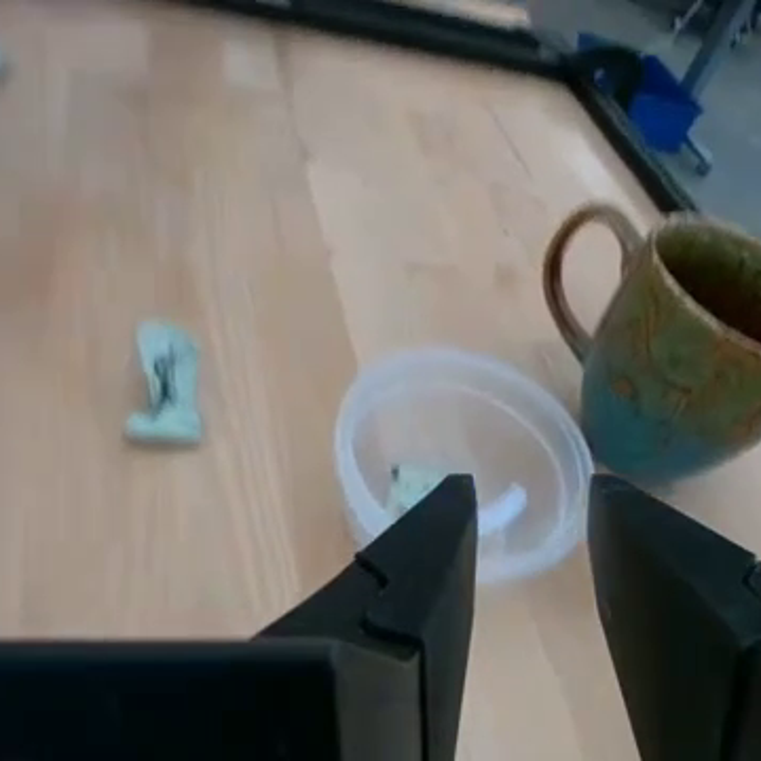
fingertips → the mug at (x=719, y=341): 7 inches.
